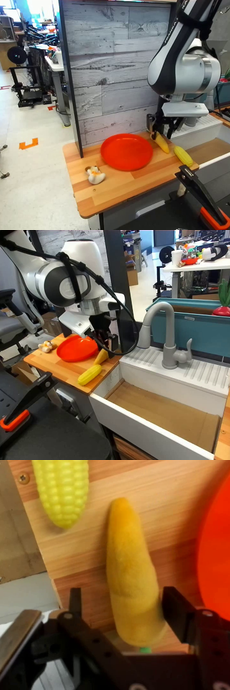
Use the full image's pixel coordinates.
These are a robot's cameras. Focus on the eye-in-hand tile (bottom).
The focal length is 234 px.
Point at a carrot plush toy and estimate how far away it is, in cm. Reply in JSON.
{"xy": [131, 572], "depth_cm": 14.8}
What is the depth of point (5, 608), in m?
0.23
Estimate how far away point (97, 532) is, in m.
0.17
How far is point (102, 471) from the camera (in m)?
0.16
